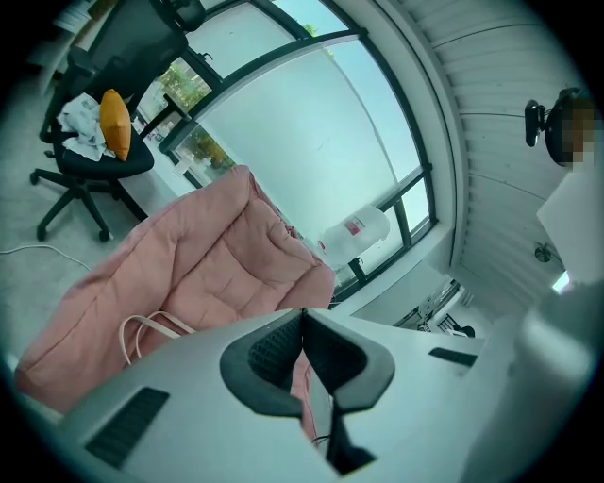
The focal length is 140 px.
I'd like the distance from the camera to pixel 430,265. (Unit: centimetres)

183.9 cm

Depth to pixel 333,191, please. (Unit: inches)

56.4 in

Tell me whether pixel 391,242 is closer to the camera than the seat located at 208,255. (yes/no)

no

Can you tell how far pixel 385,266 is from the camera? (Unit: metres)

1.964 m

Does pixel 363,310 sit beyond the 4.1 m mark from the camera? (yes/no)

no

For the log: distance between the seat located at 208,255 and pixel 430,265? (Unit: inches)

112.2 in

